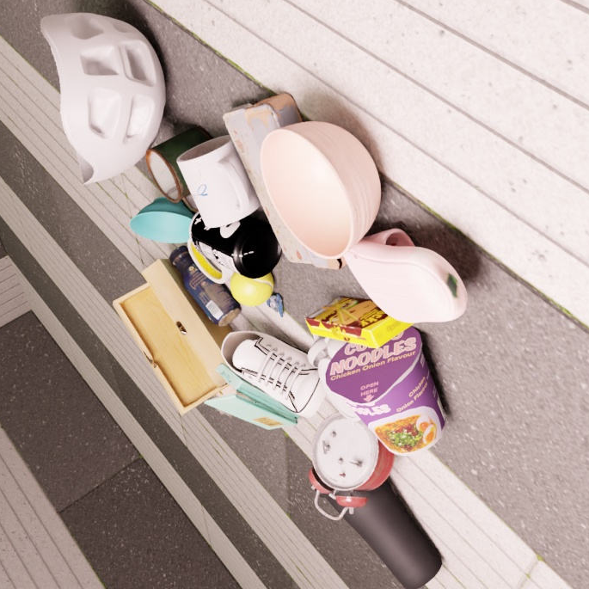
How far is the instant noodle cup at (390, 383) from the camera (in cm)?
93.0
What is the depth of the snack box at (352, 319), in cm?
96.0
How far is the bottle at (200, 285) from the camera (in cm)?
138.1
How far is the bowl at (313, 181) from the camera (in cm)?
82.9
